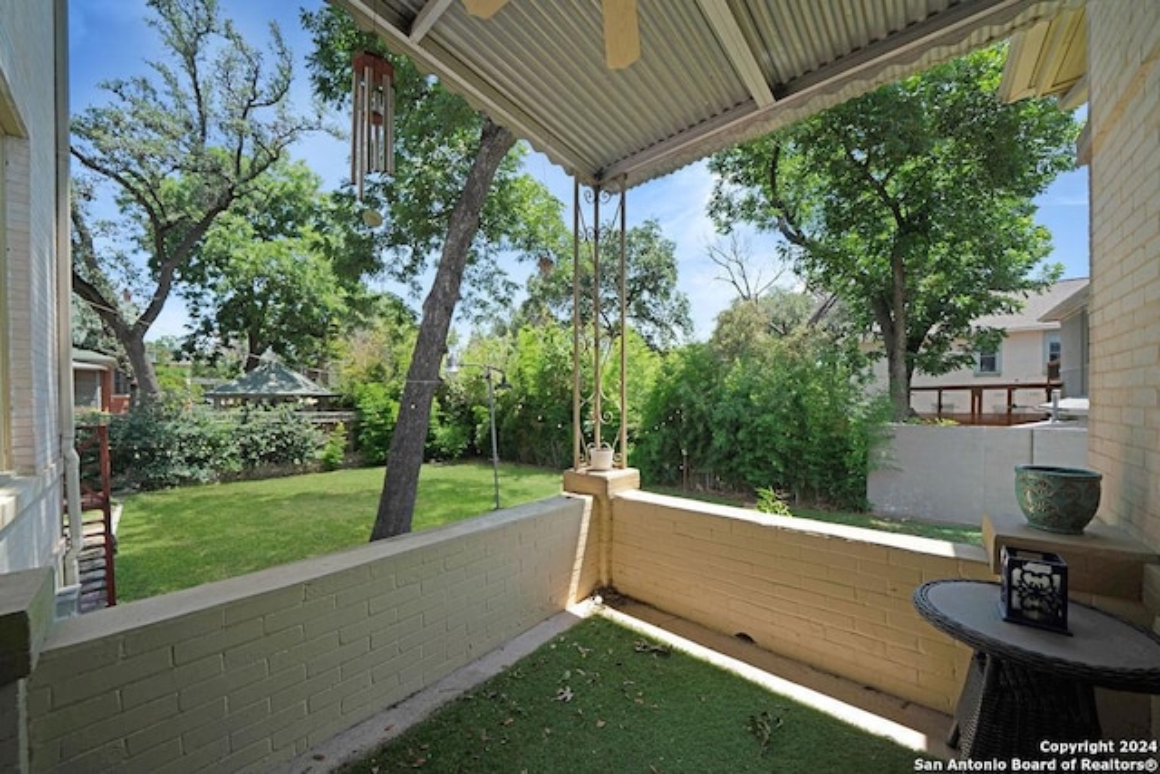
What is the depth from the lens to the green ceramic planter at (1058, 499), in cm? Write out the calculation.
Opposite edges: (1014, 491), (1102, 491)
Physical size parallel to the image plane ~ 30.2 cm
Size in the image = 1102 - 1014 = 88 px
Focal length ~ 490 px
Distance from the camera = focal length * physical size / size in the image = 490 * 30.2 / 88 = 168.2 cm
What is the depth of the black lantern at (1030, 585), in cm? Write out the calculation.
Opposite edges: (1035, 550), (1035, 628)
Physical size parallel to the image plane ~ 22.1 cm
Size in the image = 628 - 550 = 78 px
Distance from the camera = focal length * physical size / size in the image = 490 * 22.1 / 78 = 138.8 cm
